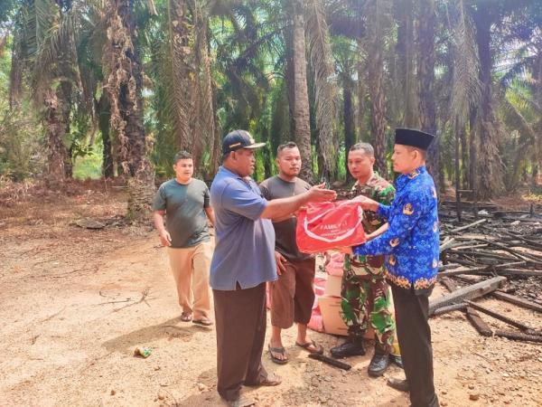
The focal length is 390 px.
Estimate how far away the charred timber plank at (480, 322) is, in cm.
423.8
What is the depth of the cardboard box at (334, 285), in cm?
399.6
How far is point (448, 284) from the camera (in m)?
5.570
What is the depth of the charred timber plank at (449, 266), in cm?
644.9
